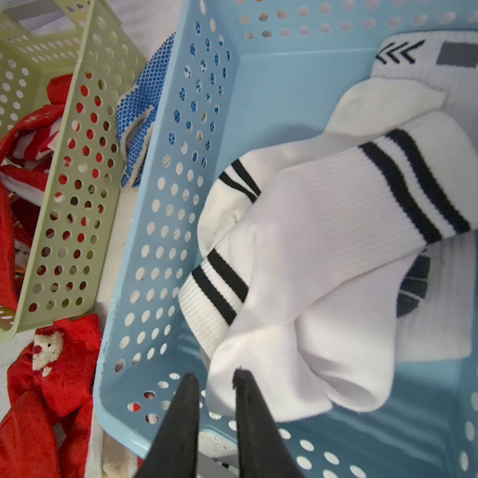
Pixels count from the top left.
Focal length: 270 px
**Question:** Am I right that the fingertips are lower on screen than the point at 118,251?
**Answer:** Yes.

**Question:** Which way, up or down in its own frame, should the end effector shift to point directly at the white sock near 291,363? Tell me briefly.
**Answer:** Move down.

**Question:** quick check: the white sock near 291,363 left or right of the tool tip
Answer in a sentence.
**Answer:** Horizontally, the white sock near 291,363 is offset from the gripper to the right.

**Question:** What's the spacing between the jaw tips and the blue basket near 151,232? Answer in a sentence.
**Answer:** Measured from the fingertips, the blue basket near 151,232 is 11.2 centimetres away.

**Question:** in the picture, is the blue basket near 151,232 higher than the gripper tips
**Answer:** Yes.

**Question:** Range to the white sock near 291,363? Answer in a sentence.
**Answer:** The distance from the camera to the white sock near 291,363 is 13.9 centimetres.

